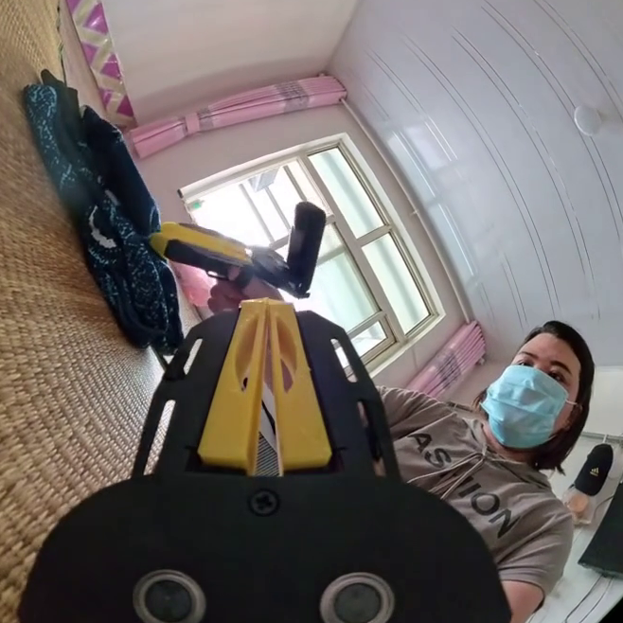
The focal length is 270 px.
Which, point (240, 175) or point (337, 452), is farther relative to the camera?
point (240, 175)

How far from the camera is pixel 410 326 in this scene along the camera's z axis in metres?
3.580

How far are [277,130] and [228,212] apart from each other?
1242 millimetres

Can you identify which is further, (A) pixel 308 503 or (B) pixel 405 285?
(B) pixel 405 285

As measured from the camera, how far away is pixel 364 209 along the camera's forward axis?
3.394 meters

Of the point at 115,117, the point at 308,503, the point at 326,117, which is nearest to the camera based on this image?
the point at 308,503

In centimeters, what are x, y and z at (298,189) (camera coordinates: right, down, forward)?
(-12.8, -150.6, 309.4)

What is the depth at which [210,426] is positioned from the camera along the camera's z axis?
0.223ft

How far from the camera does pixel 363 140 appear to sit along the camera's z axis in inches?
127.15

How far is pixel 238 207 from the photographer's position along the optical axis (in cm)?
283.5

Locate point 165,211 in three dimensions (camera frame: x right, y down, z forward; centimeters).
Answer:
(-145.5, -101.0, 228.8)

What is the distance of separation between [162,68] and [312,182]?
219.7 cm

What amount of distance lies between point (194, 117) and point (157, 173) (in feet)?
2.478

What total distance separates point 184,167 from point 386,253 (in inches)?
107.51

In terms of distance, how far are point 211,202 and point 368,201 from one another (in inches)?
81.53

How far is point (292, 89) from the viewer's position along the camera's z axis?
267.3cm

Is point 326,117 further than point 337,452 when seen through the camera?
Yes

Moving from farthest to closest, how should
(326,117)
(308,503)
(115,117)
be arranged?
(326,117) → (115,117) → (308,503)

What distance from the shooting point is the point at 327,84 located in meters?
2.862

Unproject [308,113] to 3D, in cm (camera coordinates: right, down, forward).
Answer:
(4.2, -262.8, 295.8)

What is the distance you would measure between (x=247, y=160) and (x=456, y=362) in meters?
3.729

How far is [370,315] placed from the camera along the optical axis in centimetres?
330.8

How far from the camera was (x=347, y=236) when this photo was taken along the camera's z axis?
317.9 cm
